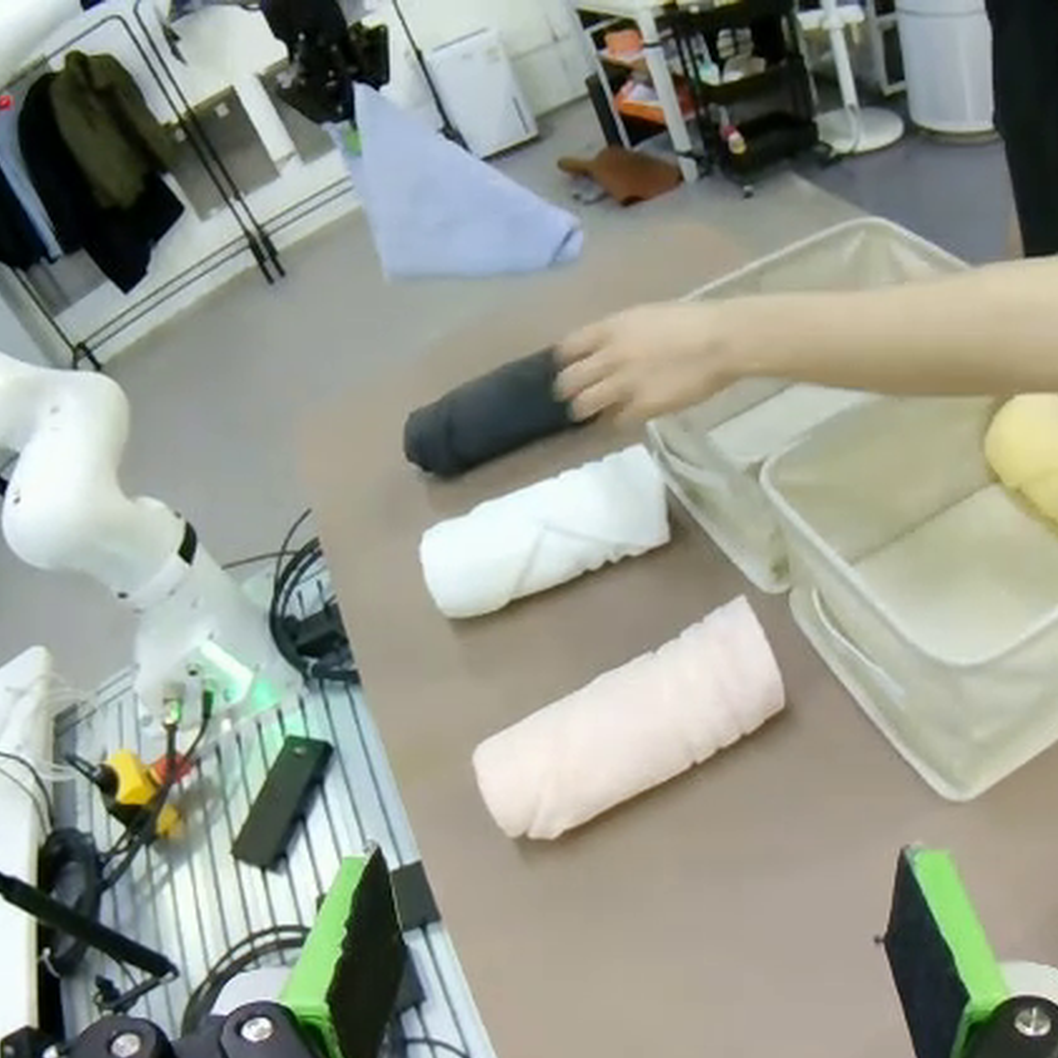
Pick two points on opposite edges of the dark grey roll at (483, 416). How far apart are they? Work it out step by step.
True size ≈ 7.8 cm
Edge pixels: (469, 382), (500, 454)
Size in the image = sqrt((500 - 469)^2 + (454 - 382)^2) = 78 px
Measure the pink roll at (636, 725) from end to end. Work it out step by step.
True size ≈ 20.8 cm
Edge pixels: (491, 808), (769, 651)
Size in the image = sqrt((769 - 491)^2 + (808 - 651)^2) = 319 px
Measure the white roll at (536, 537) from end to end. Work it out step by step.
True size ≈ 20.9 cm
Edge pixels: (425, 581), (664, 488)
Size in the image = sqrt((664 - 425)^2 + (581 - 488)^2) = 256 px
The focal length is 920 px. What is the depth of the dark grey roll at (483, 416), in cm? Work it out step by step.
Distance = focal length * true size / size in the image = 920 * 7.8 / 78 = 92.0 cm
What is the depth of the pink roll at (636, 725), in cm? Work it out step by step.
Distance = focal length * true size / size in the image = 920 * 20.8 / 319 = 60.0 cm
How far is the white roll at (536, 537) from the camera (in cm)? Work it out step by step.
Distance = focal length * true size / size in the image = 920 * 20.9 / 256 = 75.1 cm
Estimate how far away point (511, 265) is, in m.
0.71
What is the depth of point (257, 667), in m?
1.01
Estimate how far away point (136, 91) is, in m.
3.09
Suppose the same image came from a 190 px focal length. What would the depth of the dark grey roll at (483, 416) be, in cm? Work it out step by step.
Distance = focal length * true size / size in the image = 190 * 7.8 / 78 = 19.0 cm
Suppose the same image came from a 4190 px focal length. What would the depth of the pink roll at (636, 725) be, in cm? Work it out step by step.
Distance = focal length * true size / size in the image = 4190 * 20.8 / 319 = 273.2 cm
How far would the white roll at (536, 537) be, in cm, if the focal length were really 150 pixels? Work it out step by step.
Distance = focal length * true size / size in the image = 150 * 20.9 / 256 = 12.2 cm
